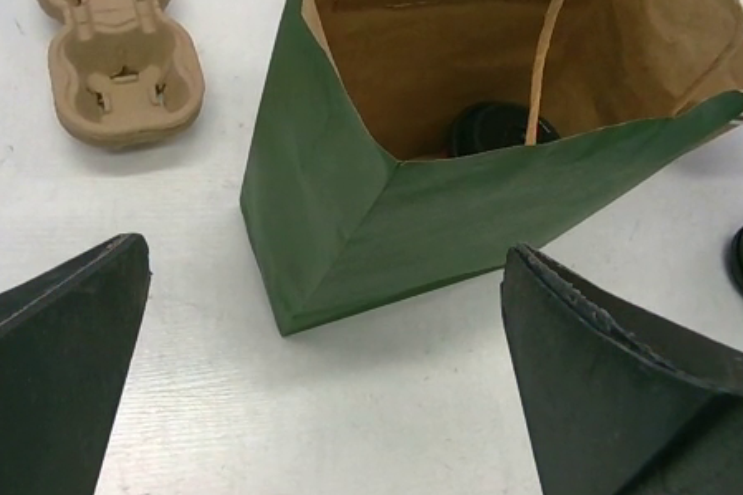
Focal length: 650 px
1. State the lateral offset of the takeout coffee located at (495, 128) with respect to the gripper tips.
Right 103 millimeters.
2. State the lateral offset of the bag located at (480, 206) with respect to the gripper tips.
Right 69 millimeters.
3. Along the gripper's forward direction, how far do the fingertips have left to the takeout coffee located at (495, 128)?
224 millimeters.
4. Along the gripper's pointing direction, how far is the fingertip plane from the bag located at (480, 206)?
110 millimeters.
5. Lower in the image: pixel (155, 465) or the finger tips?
Pixel (155, 465).
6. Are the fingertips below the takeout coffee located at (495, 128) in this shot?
Yes.
